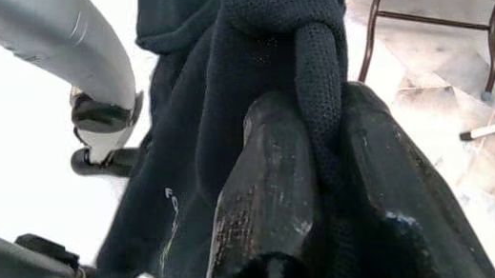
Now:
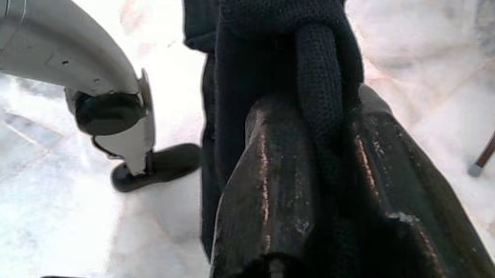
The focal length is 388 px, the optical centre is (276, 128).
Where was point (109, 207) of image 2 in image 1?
[66, 184]
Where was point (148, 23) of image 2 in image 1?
hidden
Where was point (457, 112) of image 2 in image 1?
hidden
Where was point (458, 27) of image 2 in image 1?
out of view
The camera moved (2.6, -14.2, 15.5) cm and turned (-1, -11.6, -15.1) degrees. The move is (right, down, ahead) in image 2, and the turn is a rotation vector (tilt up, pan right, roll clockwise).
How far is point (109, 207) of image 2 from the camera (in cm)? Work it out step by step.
In image 1: (66, 184)
Lens distortion: small
Corrected for the turn = (66, 184) rotated by (1, 11.6, 15.1) degrees = (152, 131)
Parallax in y = 131 - 207 = -76 px
Pixels from centre = 131 - 128 = 3 px
Depth = (focal length × move down - pixels from centre × move ahead) / parallax = (388 × (-14.2) - 3 × 15.5) / (-76) = (-5509.6 - 46.5) / (-76) = -5556.1 / (-76) = 73.1 cm
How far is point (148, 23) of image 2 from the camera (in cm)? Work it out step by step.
In image 1: hidden, so can't triangulate
Depth by eye ≈ 91.7 cm
